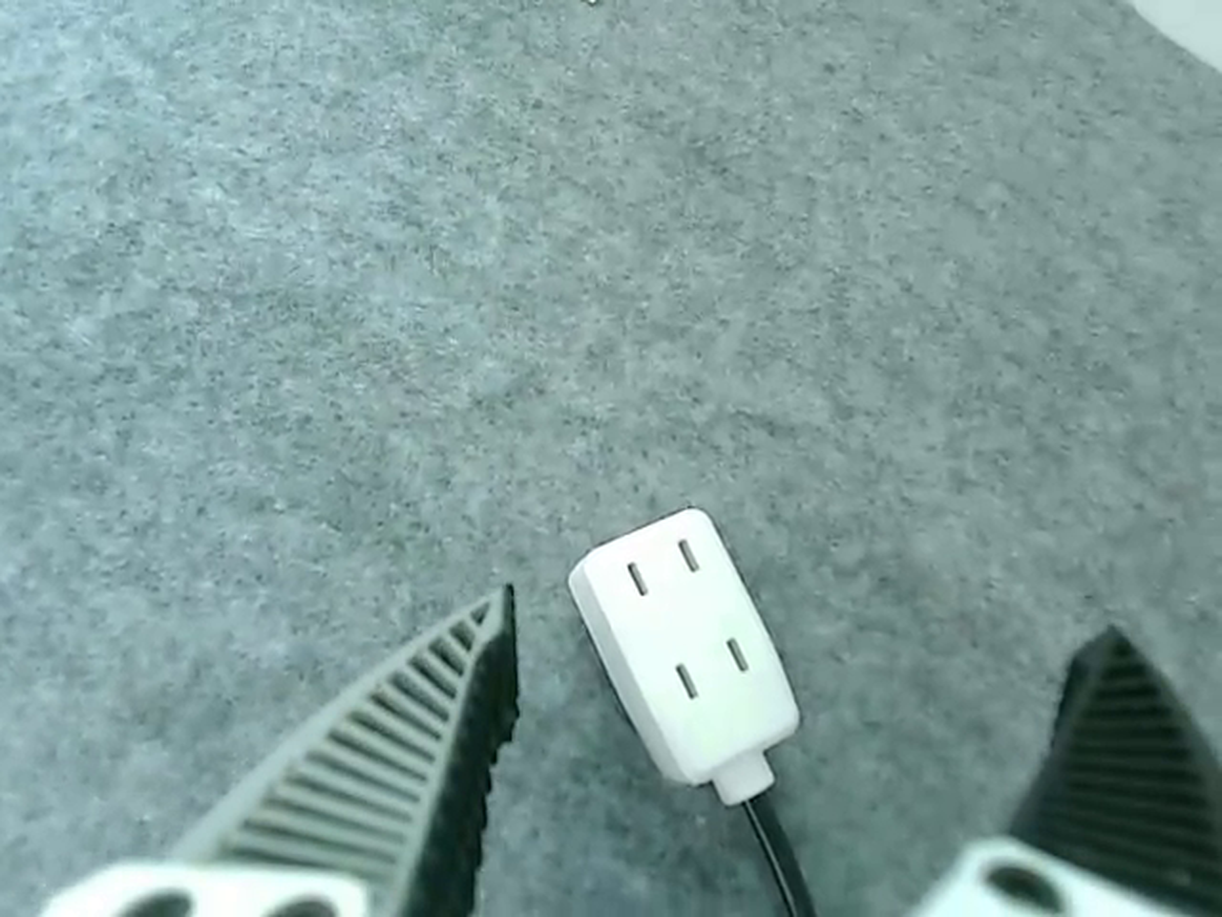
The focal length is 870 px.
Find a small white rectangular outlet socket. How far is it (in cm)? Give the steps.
Location: (682, 646)
Edge pixels: (630, 533), (756, 795)
Apparent size = √((756 − 630)² + (795 − 533)²) = 291 px
Actual size ≈ 4.8 cm
Distance from the camera = focal length × actual size / apparent size = 870 × 4.8 / 291 = 14.4 cm
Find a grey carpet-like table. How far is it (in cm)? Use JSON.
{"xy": [382, 285], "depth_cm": 16.3}
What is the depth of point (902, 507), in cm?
17.2
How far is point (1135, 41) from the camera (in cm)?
22.7
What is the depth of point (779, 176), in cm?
19.4
